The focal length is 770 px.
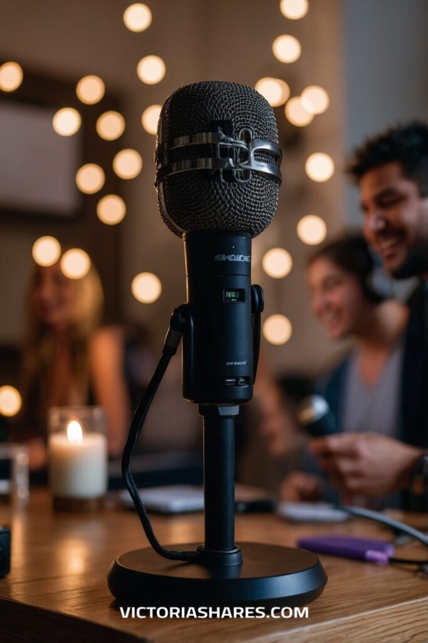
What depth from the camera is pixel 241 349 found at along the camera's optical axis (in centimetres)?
59

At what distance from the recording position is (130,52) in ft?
5.47

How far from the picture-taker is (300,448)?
179cm

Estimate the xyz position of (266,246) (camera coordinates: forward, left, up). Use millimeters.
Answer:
(1819, -123, 177)

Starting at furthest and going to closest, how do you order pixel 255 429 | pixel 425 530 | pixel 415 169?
1. pixel 255 429
2. pixel 415 169
3. pixel 425 530

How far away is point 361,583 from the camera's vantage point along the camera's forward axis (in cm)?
69

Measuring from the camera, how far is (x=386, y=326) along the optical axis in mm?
1673

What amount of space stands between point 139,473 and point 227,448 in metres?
1.05

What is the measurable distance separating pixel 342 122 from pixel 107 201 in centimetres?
57

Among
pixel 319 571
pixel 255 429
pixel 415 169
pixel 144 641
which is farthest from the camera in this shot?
pixel 255 429

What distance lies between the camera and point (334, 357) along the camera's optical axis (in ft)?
5.70

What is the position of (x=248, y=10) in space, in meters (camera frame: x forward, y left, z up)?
(1.81, -0.08, 0.73)

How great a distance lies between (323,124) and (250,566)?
4.47 feet

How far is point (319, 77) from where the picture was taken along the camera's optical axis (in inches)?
69.8

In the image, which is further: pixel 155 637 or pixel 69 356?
pixel 69 356

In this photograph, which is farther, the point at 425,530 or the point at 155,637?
the point at 425,530

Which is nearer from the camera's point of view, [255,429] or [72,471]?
[72,471]

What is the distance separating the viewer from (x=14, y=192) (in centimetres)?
149

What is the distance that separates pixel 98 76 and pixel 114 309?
489mm

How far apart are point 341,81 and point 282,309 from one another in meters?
0.54

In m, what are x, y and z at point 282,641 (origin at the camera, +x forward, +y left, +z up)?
(0.52, -0.05, -0.22)

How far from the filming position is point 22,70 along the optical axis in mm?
1506

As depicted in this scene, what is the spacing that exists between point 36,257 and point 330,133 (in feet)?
2.41
